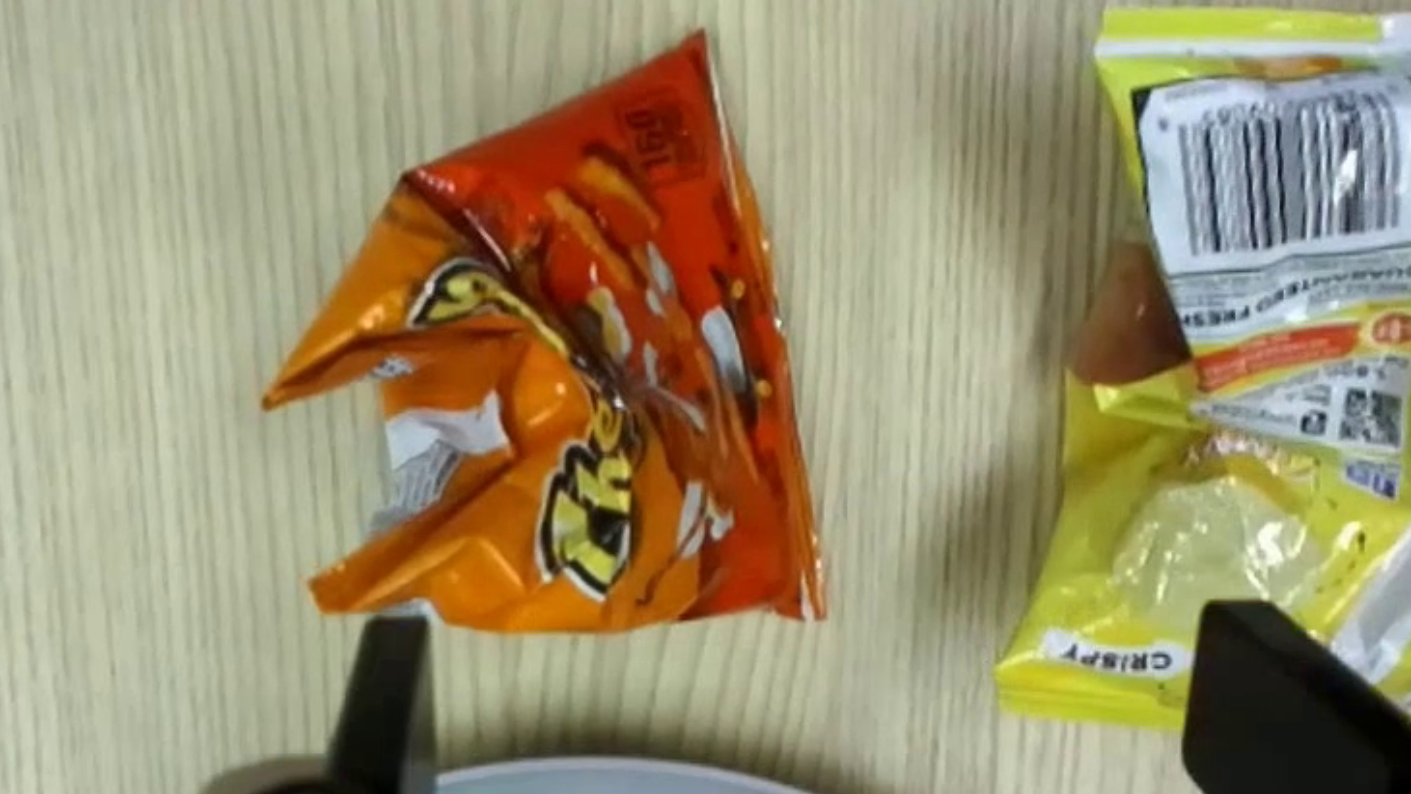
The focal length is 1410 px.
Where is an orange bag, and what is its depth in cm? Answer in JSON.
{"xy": [547, 311], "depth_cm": 24.3}
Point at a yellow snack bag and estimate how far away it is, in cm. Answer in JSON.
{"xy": [1396, 167], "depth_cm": 22.6}
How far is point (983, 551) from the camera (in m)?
0.306
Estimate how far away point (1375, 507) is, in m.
0.256
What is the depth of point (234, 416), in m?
0.300
